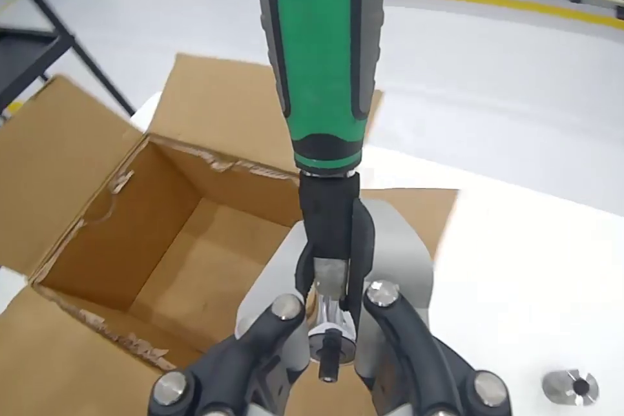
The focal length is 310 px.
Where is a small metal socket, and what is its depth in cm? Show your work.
Location: (570, 388)
Endpoints: (542, 387), (598, 387)
Size in the image = 598 − 542 = 56 px
Actual size ≈ 5.8 cm
Depth = focal length × actual size ÷ size in the image = 310 × 5.8 ÷ 56 = 32.1 cm
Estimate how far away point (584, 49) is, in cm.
146.3
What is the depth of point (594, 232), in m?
0.442
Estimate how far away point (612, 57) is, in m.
1.414
